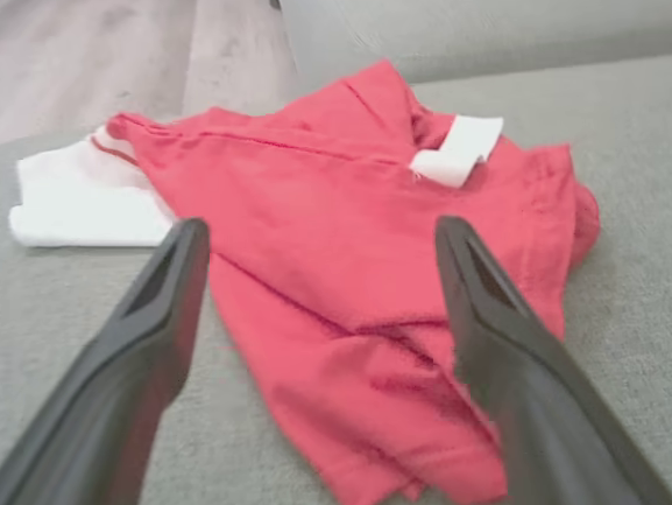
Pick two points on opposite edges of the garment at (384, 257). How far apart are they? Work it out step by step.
Physical size: about 16.0 cm
Endpoints: (239, 351), (562, 144)
Size in the image = sqrt((562 - 239)^2 + (351 - 144)^2) = 384 px
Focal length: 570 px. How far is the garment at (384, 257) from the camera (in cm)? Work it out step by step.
Depth = focal length * physical size / size in the image = 570 * 16.0 / 384 = 23.8 cm
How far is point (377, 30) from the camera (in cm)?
64.8
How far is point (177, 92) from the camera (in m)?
1.360
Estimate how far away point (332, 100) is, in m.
0.308
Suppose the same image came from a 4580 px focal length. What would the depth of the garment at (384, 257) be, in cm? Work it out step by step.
Depth = focal length * physical size / size in the image = 4580 * 16.0 / 384 = 190.8 cm
